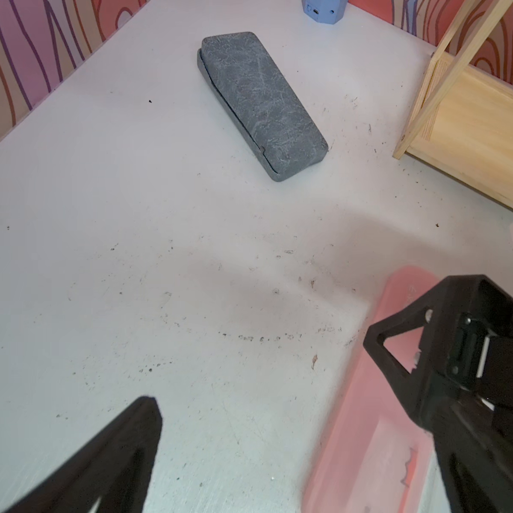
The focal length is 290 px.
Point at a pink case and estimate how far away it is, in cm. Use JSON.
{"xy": [370, 469], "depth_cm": 21.8}
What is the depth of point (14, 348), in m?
0.202
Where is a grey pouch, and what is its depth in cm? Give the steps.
Location: (253, 91)
Endpoints: (216, 35), (304, 168)
Apparent size = √((304 − 216)² + (168 − 35)²) = 159 px
Physical size ≈ 16.3 cm
Distance = focal length × physical size / apparent size = 290 × 16.3 / 159 = 29.7 cm
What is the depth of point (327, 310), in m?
0.257
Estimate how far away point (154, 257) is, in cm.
24.3
